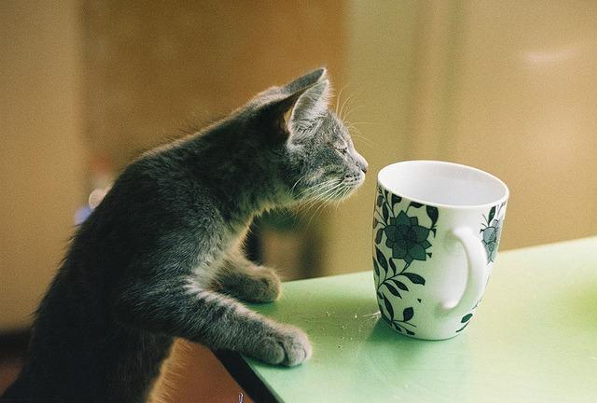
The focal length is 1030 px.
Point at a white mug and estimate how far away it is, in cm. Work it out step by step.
Position in the image: (434, 244)
Edges: (419, 338), (446, 162)
Apparent size = sqrt((446 - 419)^2 + (338 - 162)^2) = 178 px
Actual size ≈ 11.3 cm
Distance = focal length * actual size / apparent size = 1030 * 11.3 / 178 = 65.4 cm
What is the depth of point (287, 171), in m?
0.688
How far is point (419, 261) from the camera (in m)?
0.650
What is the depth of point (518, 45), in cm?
92.3
